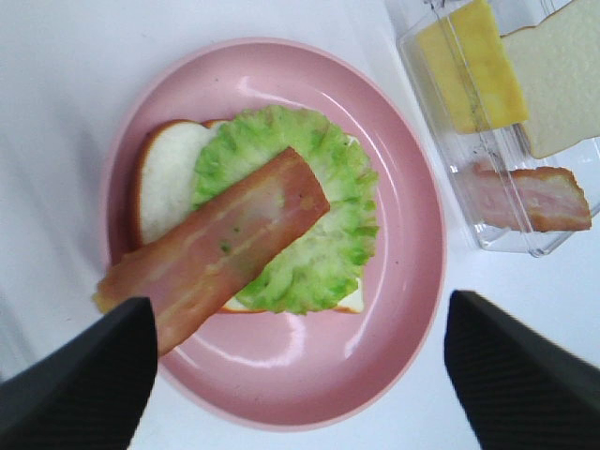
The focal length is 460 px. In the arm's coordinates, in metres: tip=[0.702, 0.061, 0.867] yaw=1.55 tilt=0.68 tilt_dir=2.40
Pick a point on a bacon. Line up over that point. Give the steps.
Bacon: pixel (190, 271)
Spot straight below the gripper: (187, 299)
Gap right in the picture ~ 0.000 m
Gap up in the picture ~ 0.012 m
Picture right, in the arm's axes = (cos(yaw), sin(yaw)) = (cos(1.55), sin(1.55)) = (0.021, 1.000)
Picture up, in the arm's axes = (-sin(yaw), cos(yaw)) = (-1.000, 0.021)
Move = gap right * picture right + gap up * picture up = 0.000 * (0.021, 1.000) + 0.012 * (-1.000, 0.021) = (-0.012, 0.000) m
Target = tip + move = (0.702, 0.061) + (-0.012, 0.000) = (0.690, 0.061) m
Distance to move = sqrt((-0.012)**2 + 0.000**2) = 0.012 m
Lined up before moving (within 0.02 m)? 0.012 < 0.02, so yes
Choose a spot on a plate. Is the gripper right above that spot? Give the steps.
Plate: pixel (269, 370)
Spot straight below the gripper: (187, 299)
Gap right in the picture ~ 0.058 m
Gap up in the picture ~ -0.043 m
Picture right, in the arm's axes = (cos(yaw), sin(yaw)) = (cos(1.55), sin(1.55)) = (0.021, 1.000)
Picture up, in the arm's axes = (-sin(yaw), cos(yaw)) = (-1.000, 0.021)
Move = gap right * picture right + gap up * picture up = 0.058 * (0.021, 1.000) + (-0.043) * (-1.000, 0.021) = (0.044, 0.057) m
Target = tip + move = (0.702, 0.061) + (0.044, 0.057) = (0.746, 0.118) m
Distance to move = sqrt(0.044**2 + 0.057**2) = 0.072 m
Lined up (within 0.02 m)? 0.072 >= 0.02, so no
